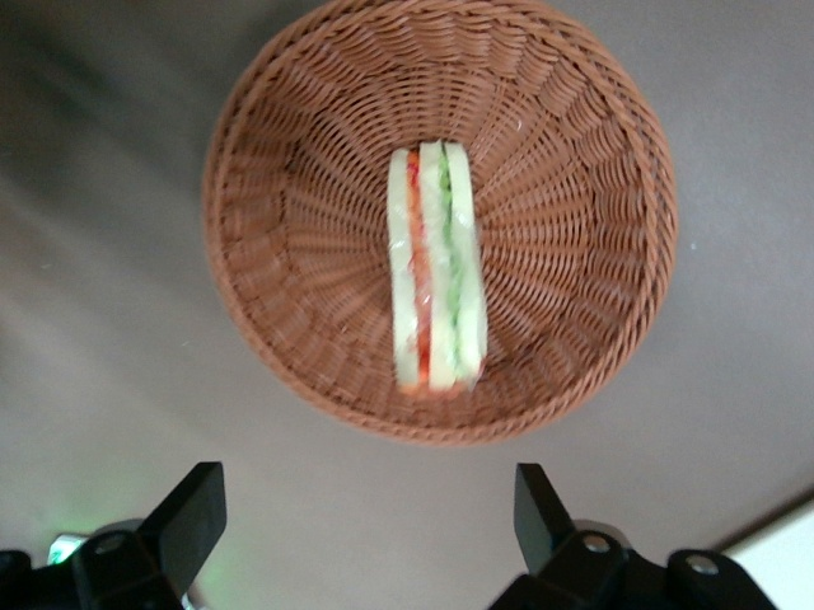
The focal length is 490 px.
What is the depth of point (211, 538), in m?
0.14
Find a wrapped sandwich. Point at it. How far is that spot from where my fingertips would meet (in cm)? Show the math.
Where the fingertips would meet: pixel (373, 469), depth ≈ 16.3 cm
Wrapped sandwich: pixel (436, 263), depth ≈ 27.4 cm
Forward = object depth - fingertip depth = 27.4 - 16.3 = 11.1 cm
Right of the fingertips ≈ 2.7 cm
Down from the fingertips ≈ -7.9 cm
Distance = sqrt(forward^2 + right^2 + down^2) = sqrt(11.1^2 + 2.7^2 + (-7.9)^2) = 13.9 cm
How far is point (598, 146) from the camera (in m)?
0.29
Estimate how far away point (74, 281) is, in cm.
42.1
